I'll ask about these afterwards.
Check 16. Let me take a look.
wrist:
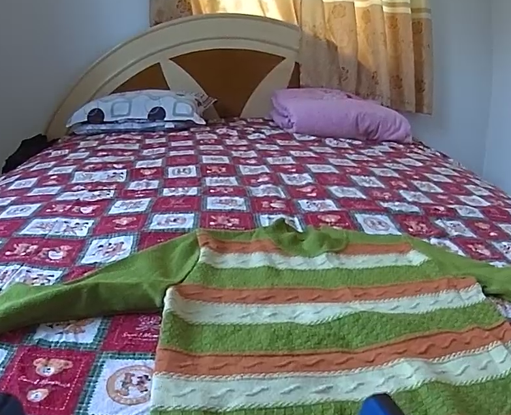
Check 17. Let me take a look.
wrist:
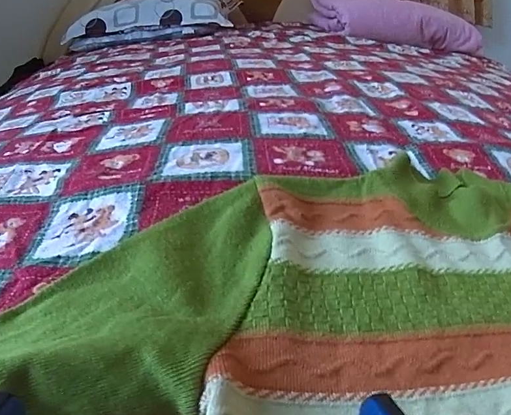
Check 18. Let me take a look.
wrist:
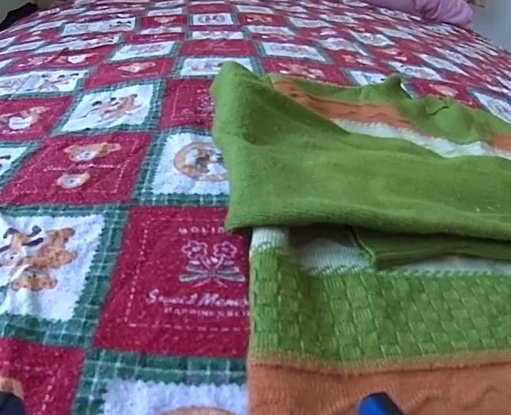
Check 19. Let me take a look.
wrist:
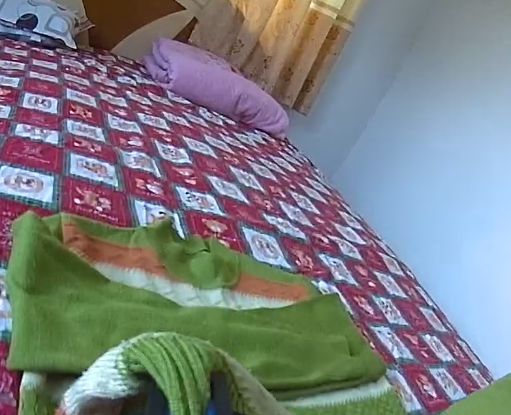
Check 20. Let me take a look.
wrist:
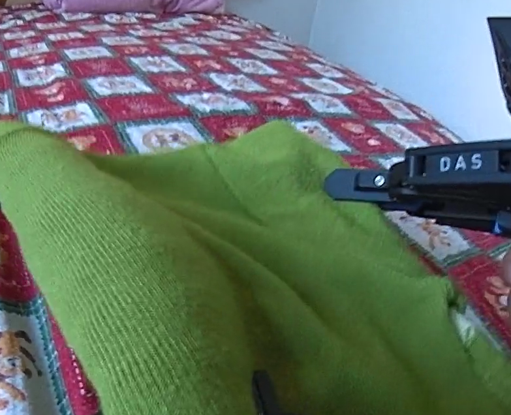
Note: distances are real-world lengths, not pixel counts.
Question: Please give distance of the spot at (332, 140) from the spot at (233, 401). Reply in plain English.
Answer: The segment joining the spot at (332, 140) and the spot at (233, 401) has a length of 0.43 metres.

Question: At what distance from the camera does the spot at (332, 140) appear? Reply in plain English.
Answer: The image puts the spot at (332, 140) at a depth of 0.49 metres.

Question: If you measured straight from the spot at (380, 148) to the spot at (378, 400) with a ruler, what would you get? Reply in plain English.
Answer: From the spot at (380, 148) to the spot at (378, 400) it is 0.41 metres.

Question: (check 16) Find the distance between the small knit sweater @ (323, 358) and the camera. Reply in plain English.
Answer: The range from the camera to the small knit sweater @ (323, 358) is 0.36 metres.

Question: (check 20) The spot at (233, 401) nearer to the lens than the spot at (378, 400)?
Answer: Yes.

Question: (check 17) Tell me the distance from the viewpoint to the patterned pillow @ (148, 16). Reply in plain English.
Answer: The z-distance from the camera to the patterned pillow @ (148, 16) is 1.23 metres.

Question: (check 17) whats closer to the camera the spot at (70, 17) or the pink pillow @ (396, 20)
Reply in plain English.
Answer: Between the pink pillow @ (396, 20) and the spot at (70, 17), the nearer to the camera turns out to be the pink pillow @ (396, 20).

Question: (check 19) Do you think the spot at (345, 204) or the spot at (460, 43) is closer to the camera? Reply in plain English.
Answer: Between the spot at (345, 204) and the spot at (460, 43), the one closer to the camera is the spot at (345, 204).

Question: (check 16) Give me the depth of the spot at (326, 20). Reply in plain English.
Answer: In camera coordinates, the spot at (326, 20) has a depth of 1.89 metres.

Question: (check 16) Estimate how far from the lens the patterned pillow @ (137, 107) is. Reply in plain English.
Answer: Looking through the camera, the patterned pillow @ (137, 107) is about 1.62 metres away.

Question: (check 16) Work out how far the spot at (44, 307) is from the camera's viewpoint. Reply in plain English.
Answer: The distance from the camera to the spot at (44, 307) is 0.39 metres.

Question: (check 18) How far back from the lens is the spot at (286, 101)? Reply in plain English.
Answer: Relative to the camera, the spot at (286, 101) sits at a depth of 0.27 metres.

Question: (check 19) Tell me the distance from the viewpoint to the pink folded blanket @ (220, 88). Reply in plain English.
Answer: The distance between the lens and the pink folded blanket @ (220, 88) is 1.42 metres.

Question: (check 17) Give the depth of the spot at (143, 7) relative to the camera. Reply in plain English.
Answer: Judging by eye, the spot at (143, 7) is 1.23 metres from the camera.

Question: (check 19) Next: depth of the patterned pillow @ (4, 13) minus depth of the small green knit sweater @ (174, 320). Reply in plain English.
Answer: The camera's distance to the patterned pillow @ (4, 13) is greater than its distance to the small green knit sweater @ (174, 320) by 0.73 metres.

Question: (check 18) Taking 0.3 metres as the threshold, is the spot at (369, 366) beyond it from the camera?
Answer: No.

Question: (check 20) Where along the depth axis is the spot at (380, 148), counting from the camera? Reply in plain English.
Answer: Seen from the camera, the spot at (380, 148) lies at a depth of 0.51 metres.

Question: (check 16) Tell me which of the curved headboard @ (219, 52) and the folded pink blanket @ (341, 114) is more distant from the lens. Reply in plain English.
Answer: Comparing the folded pink blanket @ (341, 114) and the curved headboard @ (219, 52), the more distant object is the curved headboard.

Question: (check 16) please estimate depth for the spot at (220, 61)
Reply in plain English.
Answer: The depth of the spot at (220, 61) is 1.91 metres.

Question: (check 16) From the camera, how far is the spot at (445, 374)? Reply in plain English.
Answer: From the lens, the spot at (445, 374) is about 0.33 metres away.

